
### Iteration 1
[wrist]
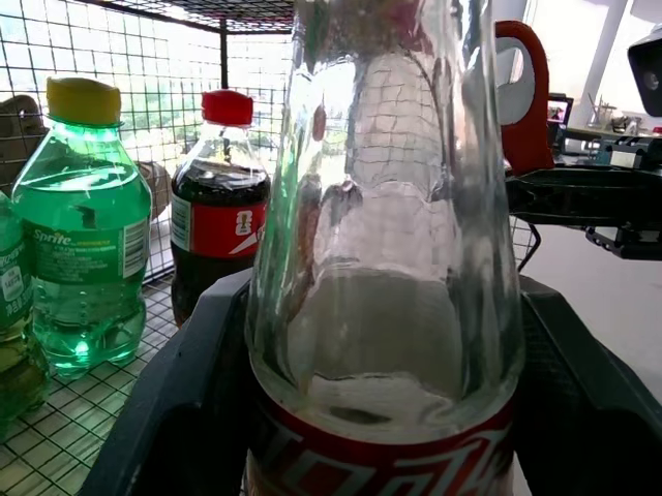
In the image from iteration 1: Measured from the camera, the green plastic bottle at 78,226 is 18.6 centimetres away.

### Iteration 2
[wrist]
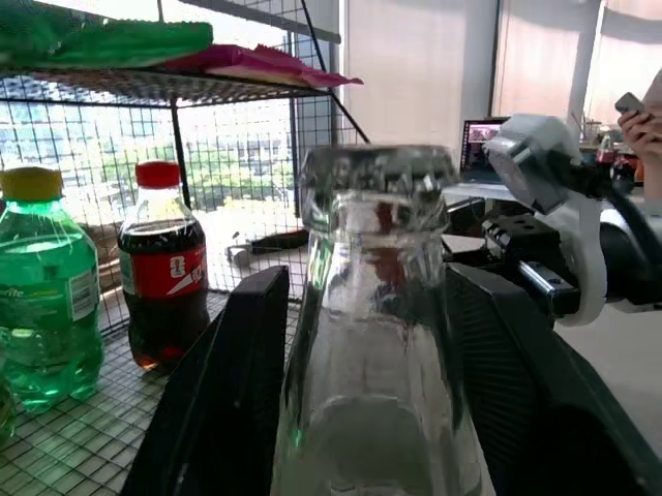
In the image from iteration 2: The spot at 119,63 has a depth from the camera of 15.7 centimetres.
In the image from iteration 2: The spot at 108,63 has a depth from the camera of 15.3 centimetres.
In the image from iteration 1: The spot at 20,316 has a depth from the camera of 17.6 centimetres.
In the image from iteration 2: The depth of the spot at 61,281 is 24.3 centimetres.
